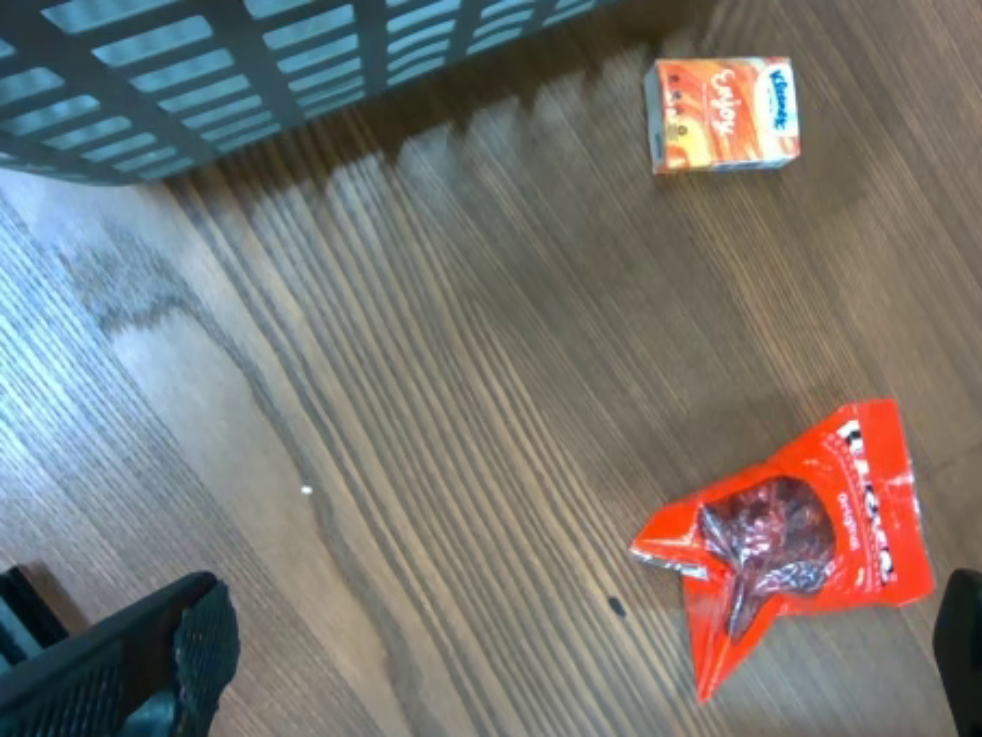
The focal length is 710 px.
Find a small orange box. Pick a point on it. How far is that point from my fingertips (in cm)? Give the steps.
Where the fingertips would meet: pixel (579, 611), depth ≈ 9.5 cm
Small orange box: pixel (722, 100), depth ≈ 34.6 cm
Forward = object depth − fingertip depth = 34.6 − 9.5 = 25.1 cm
Right of the fingertips ≈ 6.8 cm
Down from the fingertips ≈ -16.2 cm
Total distance = √(forward² + right² + down²) = √(25.1² + 6.8² + (-16.2)²) = 30.6 cm
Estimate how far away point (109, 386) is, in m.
0.31
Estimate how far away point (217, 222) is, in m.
0.32
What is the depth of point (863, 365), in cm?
39.7
